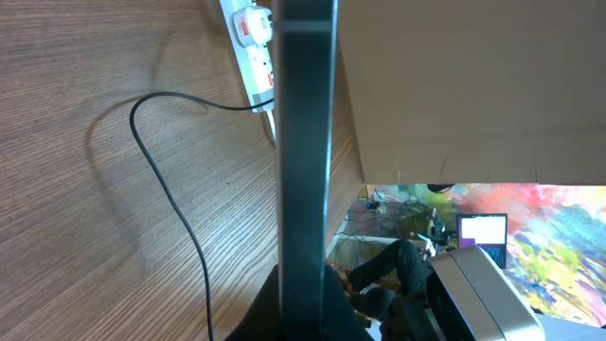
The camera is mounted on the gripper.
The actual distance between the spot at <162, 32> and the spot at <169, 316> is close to 34 cm.
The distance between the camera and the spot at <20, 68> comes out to 25 cm.
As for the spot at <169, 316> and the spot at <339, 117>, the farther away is the spot at <339, 117>.
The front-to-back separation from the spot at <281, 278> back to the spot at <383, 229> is 241 cm.
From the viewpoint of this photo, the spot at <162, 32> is 36 cm away.
